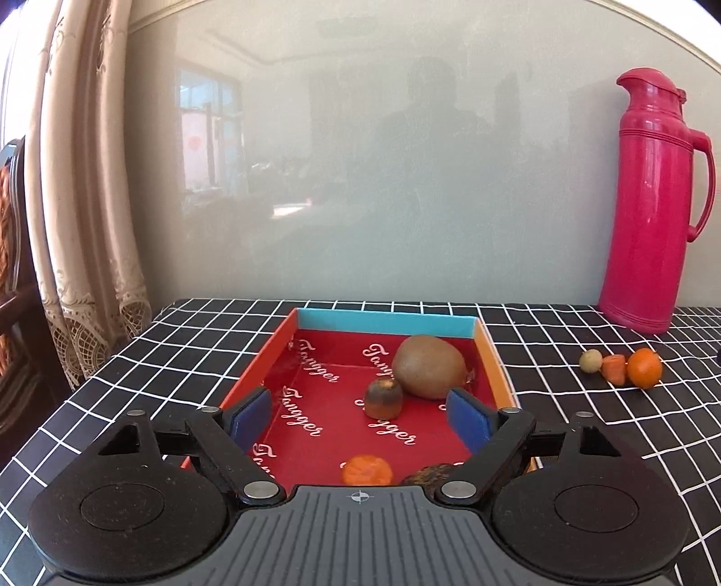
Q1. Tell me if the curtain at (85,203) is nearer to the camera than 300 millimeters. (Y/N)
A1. N

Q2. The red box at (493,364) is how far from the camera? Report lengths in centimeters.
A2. 22.7 centimeters

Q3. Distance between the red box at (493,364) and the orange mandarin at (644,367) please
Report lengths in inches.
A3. 7.5 inches

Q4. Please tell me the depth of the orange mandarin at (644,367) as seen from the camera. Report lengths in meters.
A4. 0.244 meters

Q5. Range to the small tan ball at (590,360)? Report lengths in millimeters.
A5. 283 millimeters

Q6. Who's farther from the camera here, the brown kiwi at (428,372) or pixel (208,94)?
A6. Pixel (208,94)

